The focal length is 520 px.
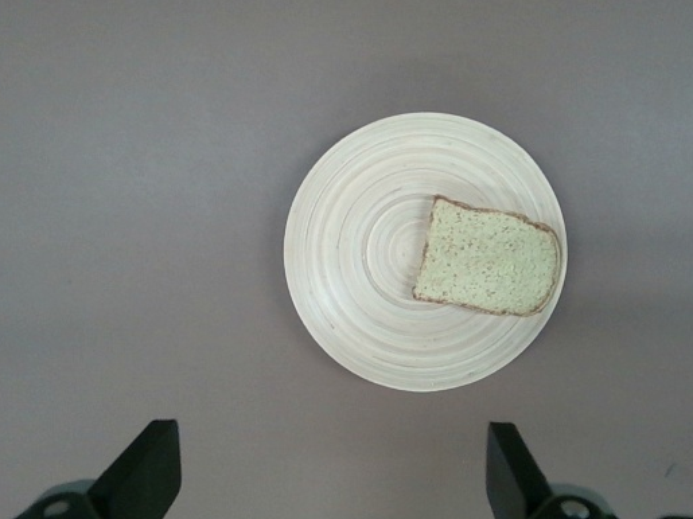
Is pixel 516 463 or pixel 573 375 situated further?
pixel 573 375

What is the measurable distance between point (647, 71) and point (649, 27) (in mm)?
46

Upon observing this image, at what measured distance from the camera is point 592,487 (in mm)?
612

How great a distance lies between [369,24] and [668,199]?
15.13 inches

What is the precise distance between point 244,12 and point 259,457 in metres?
0.516

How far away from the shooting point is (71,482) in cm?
65.6

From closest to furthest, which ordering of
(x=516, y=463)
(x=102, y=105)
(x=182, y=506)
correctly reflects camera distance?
(x=516, y=463), (x=102, y=105), (x=182, y=506)

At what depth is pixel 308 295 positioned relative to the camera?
0.577 m

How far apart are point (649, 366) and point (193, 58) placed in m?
0.627

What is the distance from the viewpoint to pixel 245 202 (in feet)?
1.968

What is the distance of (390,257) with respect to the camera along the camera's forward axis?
1.922 feet

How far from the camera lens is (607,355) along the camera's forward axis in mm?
592

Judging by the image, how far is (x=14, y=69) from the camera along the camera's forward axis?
1.958 feet

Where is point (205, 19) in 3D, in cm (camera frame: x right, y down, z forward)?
(-15.5, -26.5, 57.6)

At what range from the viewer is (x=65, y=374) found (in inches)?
25.15

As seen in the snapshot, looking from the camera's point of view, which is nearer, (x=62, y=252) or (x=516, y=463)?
(x=516, y=463)

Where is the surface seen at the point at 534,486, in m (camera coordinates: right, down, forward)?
(0.042, 0.050, 0.114)

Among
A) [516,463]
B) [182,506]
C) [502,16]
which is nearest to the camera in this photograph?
[516,463]

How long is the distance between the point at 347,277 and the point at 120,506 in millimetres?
471

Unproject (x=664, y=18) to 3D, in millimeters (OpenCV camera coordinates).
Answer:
(342, -260, 542)

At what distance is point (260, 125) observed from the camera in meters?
0.587

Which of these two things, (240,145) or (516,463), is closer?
(516,463)

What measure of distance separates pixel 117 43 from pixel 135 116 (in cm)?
8.1
